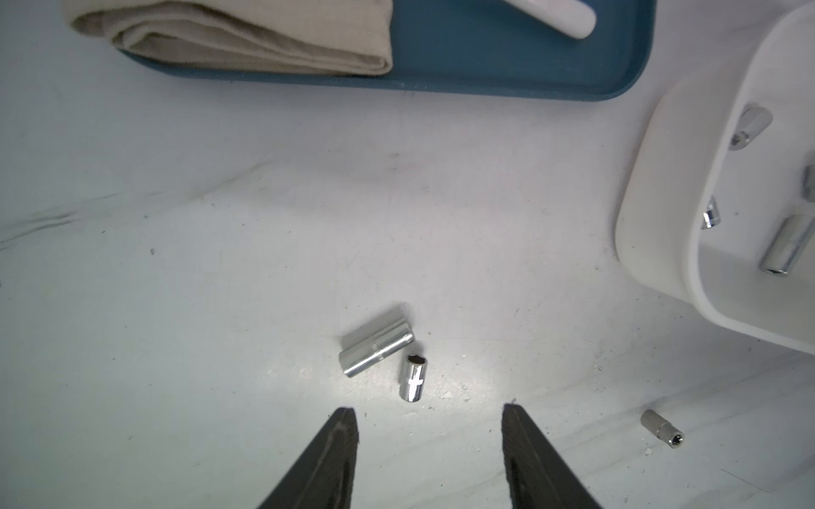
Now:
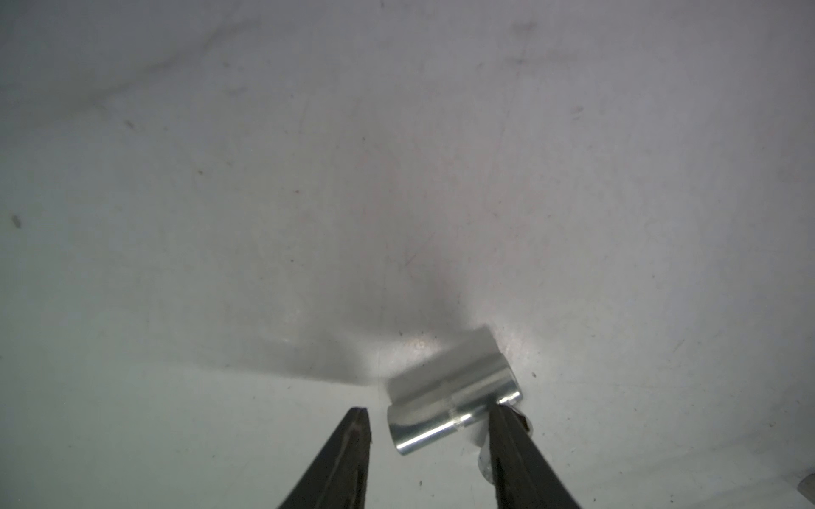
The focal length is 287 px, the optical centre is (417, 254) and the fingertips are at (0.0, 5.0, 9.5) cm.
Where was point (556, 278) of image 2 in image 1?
[430, 272]
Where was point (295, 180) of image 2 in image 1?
[289, 226]
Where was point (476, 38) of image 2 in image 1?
[373, 161]
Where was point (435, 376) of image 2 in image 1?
[367, 333]
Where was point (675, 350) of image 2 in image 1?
[515, 315]
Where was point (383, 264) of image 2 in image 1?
[334, 267]
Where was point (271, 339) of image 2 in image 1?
[273, 312]
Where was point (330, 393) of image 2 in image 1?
[306, 347]
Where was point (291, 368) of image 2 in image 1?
[284, 330]
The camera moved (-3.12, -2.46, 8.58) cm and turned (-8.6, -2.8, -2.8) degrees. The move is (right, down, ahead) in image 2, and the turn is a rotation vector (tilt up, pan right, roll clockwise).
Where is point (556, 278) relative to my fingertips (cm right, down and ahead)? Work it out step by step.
Same point in image 1: (430, 272)
Lens distortion: small
Without the rotation = (430, 272) rotated by (8.6, 2.8, 2.8) degrees = (444, 230)
Parallax in x = 444 - 556 = -112 px
Pixels from centre = 444 - 417 = 27 px
Depth = (focal length * move right - pixels from centre * move ahead) / parallax = (287 * (-3.12) - 27 * 8.58) / (-112) = (-895.44 - 231.66) / (-112) = -1127.1 / (-112) = 10.1 cm
Right of the camera = (x - centre x) * depth / focal length = (556 - 417) * 10.1 / 287 = 4.9 cm
Down from the camera = (y - centre y) * depth / focal length = (278 - 254) * 10.1 / 287 = 0.8 cm
Offset = (right, down, depth) - fingertips = (4.9, 0.8, 10.1) - (0.0, 5.0, 9.5) = (4.9, -4.2, 0.6) cm
Is that point where the fingertips would close? no
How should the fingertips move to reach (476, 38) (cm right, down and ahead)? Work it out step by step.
Same point in image 1: (373, 161)
Lens distortion: small
Without the rotation = (373, 161) rotated by (8.6, 2.8, 2.8) degrees = (391, 109)
Parallax in x = 391 - 476 = -85 px
Pixels from centre = 391 - 417 = -26 px
Depth = (focal length * move right - pixels from centre * move ahead) / parallax = (287 * (-3.12) - (-26) * 8.58) / (-85) = (-895.44 - (-223.08)) / (-85) = -672.36 / (-85) = 7.9 cm
Right of the camera ~ 1.6 cm
Down from the camera ~ -5.6 cm
Offset = (right, down, depth) - fingertips = (1.6, -5.6, 7.9) - (0.0, 5.0, 9.5) = (1.6, -10.6, -1.6) cm
Is that point where the fingertips would close? no
